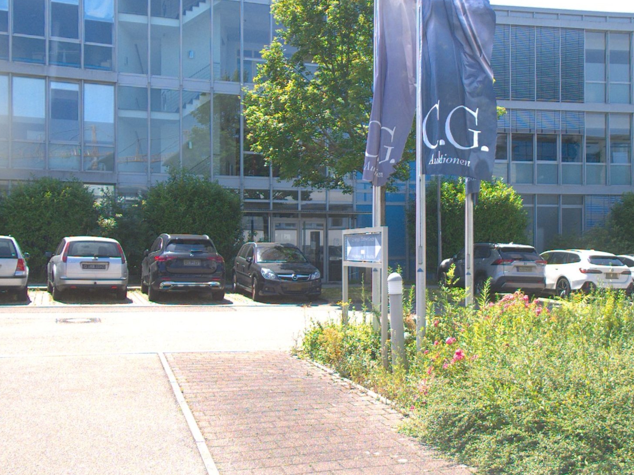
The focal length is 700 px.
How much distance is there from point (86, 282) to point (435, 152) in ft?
36.7

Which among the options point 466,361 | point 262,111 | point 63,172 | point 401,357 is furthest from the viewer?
point 63,172

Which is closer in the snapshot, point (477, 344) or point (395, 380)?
point (477, 344)

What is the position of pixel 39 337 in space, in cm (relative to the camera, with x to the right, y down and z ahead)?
(-441, 151, 1134)

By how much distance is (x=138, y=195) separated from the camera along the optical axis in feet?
88.8

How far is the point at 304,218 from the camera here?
33.9 meters

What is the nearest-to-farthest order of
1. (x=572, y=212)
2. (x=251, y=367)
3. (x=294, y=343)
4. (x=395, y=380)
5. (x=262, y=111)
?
(x=395, y=380), (x=251, y=367), (x=294, y=343), (x=262, y=111), (x=572, y=212)

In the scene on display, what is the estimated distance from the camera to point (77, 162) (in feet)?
86.5

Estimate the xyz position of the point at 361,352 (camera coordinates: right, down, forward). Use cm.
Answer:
(53, 131, 834)

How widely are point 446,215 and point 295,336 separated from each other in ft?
49.3

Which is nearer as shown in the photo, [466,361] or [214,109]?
[466,361]

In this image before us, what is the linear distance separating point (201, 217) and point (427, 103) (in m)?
15.9

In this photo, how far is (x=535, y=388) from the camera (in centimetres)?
464

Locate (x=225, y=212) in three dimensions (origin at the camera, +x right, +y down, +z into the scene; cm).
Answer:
(-311, -81, 2391)

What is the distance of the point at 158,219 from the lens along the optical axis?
23425mm

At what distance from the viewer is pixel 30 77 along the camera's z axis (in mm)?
25745

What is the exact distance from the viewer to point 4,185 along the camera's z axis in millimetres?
26264

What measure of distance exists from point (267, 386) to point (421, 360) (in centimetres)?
170

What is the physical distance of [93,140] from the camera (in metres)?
26.6

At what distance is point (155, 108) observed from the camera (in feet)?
108

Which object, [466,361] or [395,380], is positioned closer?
[466,361]

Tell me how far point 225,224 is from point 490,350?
18.9 metres

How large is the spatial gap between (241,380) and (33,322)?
279 inches
